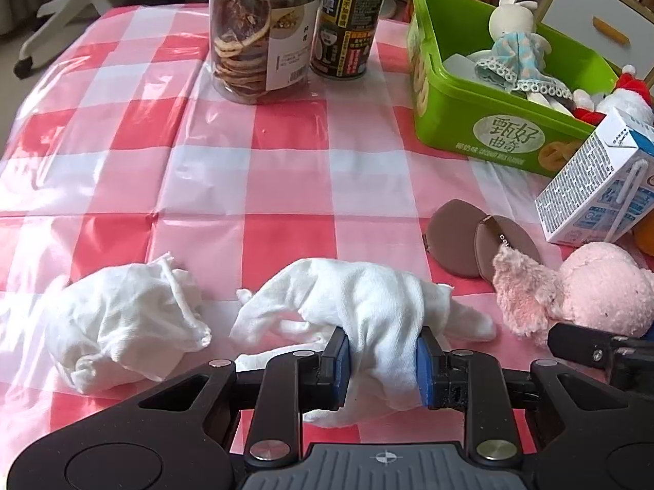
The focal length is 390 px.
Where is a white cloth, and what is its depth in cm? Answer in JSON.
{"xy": [382, 312], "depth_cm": 14.1}
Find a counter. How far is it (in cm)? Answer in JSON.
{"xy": [284, 159], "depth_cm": 24.7}
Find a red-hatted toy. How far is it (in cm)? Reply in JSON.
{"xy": [617, 98], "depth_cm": 28.7}
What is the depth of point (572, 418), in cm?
6.5
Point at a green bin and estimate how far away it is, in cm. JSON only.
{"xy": [469, 122], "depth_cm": 26.1}
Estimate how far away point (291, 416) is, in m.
0.070
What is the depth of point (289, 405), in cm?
7.4
